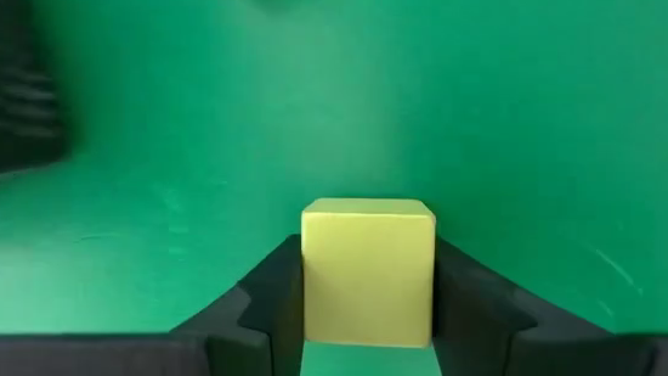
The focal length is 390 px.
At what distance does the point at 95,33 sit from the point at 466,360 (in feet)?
0.526

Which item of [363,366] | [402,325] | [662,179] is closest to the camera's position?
[402,325]

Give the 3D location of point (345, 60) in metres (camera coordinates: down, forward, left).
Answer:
(-0.041, 0.128, -0.004)

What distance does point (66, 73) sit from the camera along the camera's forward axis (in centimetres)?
14.6

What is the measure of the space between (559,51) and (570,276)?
66 mm

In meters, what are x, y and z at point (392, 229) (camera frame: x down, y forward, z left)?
(0.009, 0.090, -0.013)

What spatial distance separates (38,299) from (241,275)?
0.298 feet

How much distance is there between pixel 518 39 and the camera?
0.381ft

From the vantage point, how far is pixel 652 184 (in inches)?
4.39

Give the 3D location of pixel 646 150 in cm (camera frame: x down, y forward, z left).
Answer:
(-1.1, 11.1, -8.8)

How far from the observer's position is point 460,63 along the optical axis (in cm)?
12.0

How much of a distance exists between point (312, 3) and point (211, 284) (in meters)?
0.103

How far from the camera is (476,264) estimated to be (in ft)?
0.281

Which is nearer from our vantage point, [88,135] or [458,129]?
[458,129]

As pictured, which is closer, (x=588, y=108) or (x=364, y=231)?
(x=364, y=231)

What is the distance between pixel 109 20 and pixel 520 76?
0.142m

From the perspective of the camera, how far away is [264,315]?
6.4cm

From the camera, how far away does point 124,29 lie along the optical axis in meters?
0.141

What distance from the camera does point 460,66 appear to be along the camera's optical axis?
120 mm

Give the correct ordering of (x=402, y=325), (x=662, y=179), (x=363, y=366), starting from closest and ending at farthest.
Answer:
(x=402, y=325) → (x=662, y=179) → (x=363, y=366)

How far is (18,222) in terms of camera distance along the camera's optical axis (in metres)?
0.156

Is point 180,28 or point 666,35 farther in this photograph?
point 180,28
